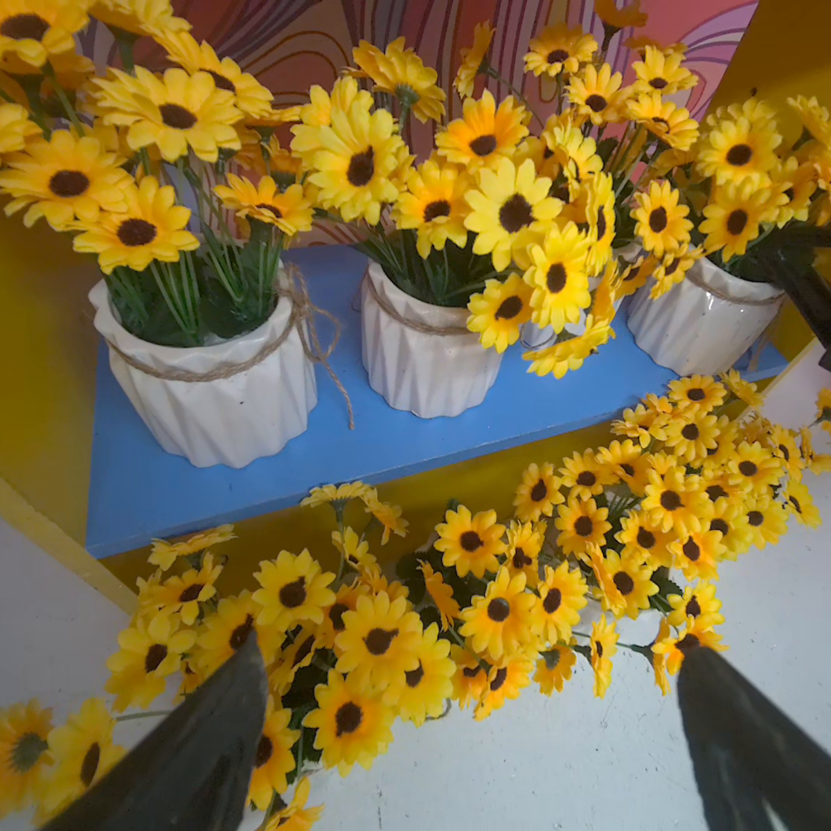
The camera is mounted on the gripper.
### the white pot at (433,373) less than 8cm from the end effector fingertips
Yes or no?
no

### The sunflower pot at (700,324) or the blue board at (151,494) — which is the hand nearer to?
blue board

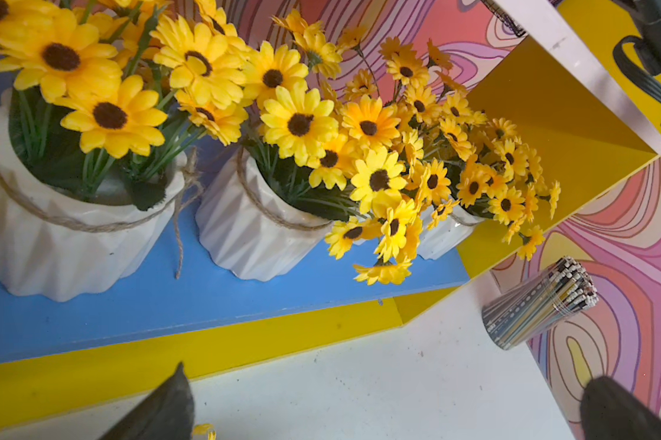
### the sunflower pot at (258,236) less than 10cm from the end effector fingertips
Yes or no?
no

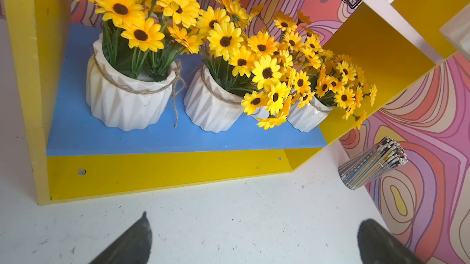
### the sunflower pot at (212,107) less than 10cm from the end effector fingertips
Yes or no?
no

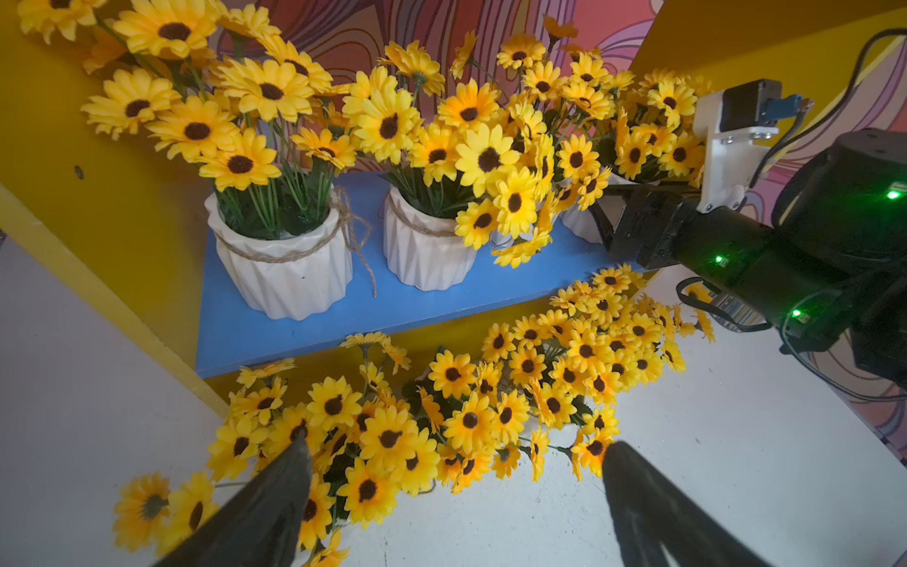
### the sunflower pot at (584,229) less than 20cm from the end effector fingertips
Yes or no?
no

